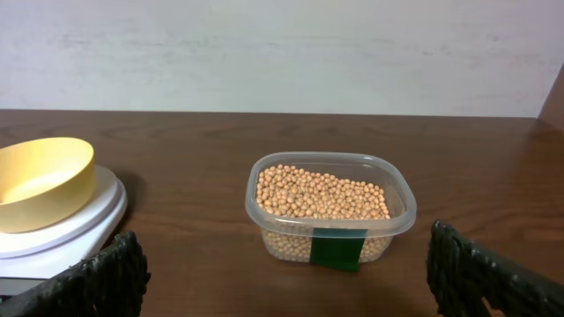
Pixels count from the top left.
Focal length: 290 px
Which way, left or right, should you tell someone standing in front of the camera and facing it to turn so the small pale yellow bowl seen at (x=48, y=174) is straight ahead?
right
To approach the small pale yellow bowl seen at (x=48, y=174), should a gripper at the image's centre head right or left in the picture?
left
